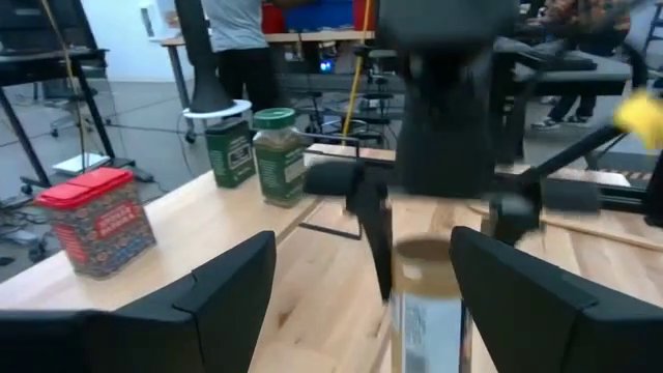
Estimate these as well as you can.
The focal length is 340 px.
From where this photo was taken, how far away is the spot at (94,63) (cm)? 233
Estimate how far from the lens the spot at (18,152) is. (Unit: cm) 325
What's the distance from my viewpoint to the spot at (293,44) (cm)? 245
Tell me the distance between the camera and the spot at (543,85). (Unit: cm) 95
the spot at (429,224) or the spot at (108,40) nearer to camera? spot at (429,224)
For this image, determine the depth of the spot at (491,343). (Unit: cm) 8
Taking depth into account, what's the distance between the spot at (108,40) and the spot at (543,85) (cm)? 583
